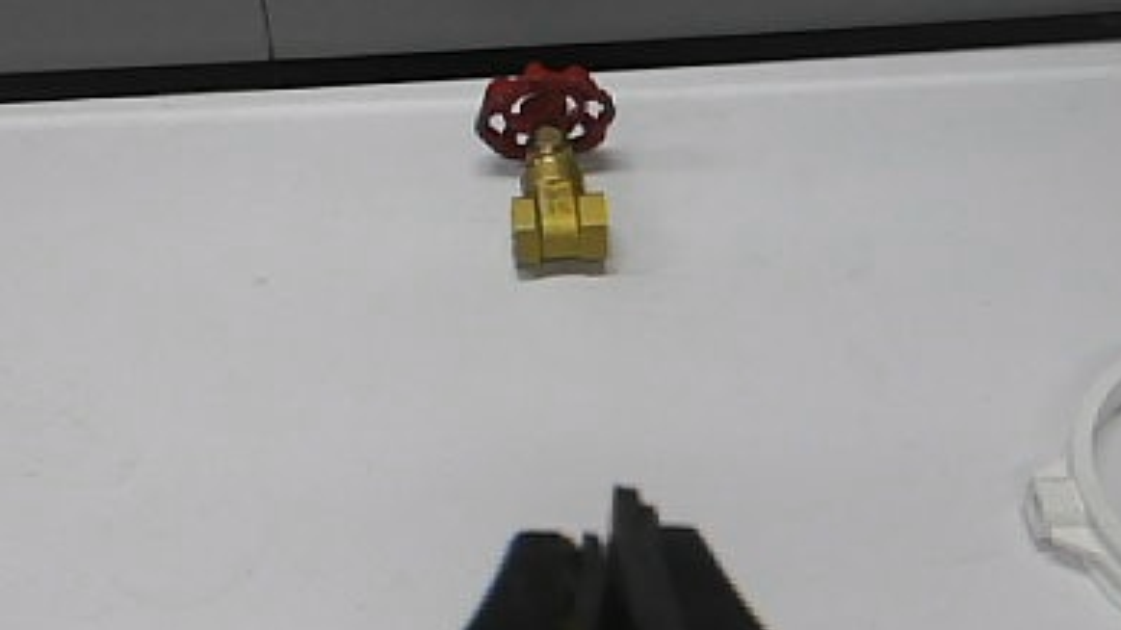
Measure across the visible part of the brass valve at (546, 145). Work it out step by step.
Physical size ≈ 7.4 cm
Opposite edges: (546, 70), (546, 264)
Apparent size = 264 - 70 = 194 px
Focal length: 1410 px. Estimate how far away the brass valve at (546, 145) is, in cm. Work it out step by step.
Distance = focal length × physical size / apparent size = 1410 × 7.4 / 194 = 53.8 cm
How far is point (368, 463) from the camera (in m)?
0.443
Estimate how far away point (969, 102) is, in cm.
58.2
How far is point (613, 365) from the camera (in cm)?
47.6
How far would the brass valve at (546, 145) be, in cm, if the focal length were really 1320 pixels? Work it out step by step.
Distance = focal length × physical size / apparent size = 1320 × 7.4 / 194 = 50.4 cm
